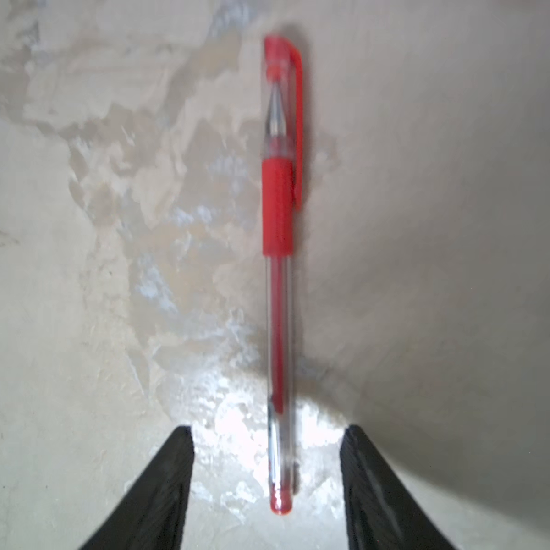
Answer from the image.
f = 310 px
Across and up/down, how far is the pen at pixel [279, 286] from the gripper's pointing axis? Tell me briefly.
Go 4 millimeters right and 34 millimeters up.
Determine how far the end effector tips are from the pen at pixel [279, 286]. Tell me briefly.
49 millimeters from the fingertips.
